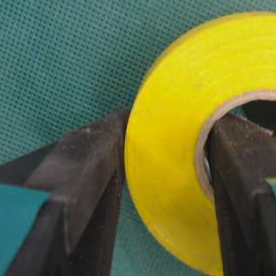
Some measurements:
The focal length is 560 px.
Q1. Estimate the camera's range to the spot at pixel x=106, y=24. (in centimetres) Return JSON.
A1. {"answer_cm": 15.9}

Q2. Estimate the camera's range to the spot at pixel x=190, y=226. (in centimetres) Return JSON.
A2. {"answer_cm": 14.2}

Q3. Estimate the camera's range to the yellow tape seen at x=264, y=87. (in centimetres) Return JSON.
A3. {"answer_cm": 12.9}

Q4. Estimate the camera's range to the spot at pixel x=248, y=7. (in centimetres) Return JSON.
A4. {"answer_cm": 15.6}

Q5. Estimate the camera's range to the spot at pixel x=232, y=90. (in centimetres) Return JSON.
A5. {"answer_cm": 13.0}

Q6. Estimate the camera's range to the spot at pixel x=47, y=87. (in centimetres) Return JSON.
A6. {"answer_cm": 16.5}

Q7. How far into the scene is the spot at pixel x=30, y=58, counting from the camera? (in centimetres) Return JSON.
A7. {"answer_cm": 16.3}

